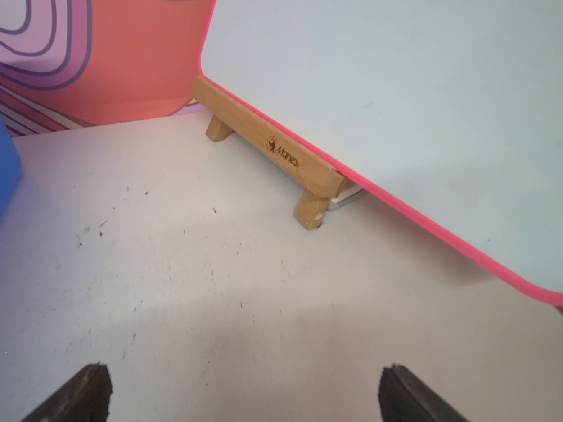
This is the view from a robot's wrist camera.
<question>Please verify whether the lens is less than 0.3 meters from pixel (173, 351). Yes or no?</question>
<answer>Yes.</answer>
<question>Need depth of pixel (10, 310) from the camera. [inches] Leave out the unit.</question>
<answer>6.6</answer>
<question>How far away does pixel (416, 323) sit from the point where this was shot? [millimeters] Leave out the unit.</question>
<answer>185</answer>
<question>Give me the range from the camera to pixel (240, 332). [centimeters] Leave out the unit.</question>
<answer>17.2</answer>
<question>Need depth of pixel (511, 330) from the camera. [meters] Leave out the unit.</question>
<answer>0.187</answer>
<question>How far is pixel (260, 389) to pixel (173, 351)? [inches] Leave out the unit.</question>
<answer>2.2</answer>
